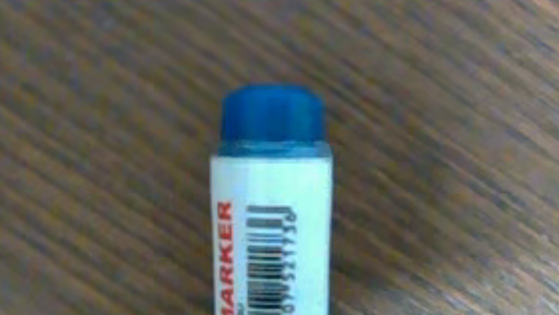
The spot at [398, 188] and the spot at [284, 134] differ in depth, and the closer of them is the spot at [284, 134].
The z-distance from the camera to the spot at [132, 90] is 9 cm.
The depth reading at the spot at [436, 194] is 10 cm.
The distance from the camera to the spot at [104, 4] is 9 cm.
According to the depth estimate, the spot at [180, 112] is 9 cm from the camera.
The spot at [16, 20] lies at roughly 9 cm from the camera.
